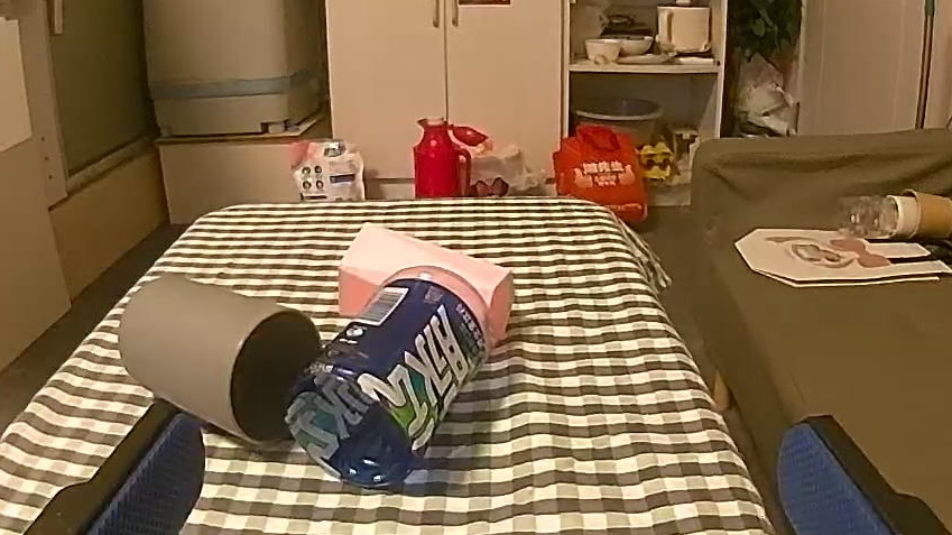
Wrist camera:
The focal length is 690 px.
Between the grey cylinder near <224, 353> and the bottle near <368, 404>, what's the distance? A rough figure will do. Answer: roughly 0.08 metres
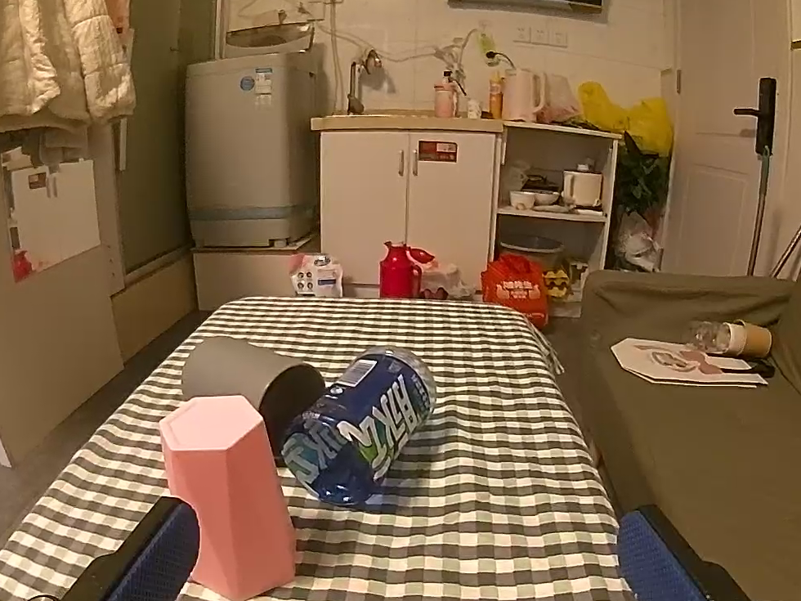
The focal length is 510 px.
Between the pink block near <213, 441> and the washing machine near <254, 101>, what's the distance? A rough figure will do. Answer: roughly 1.88 metres
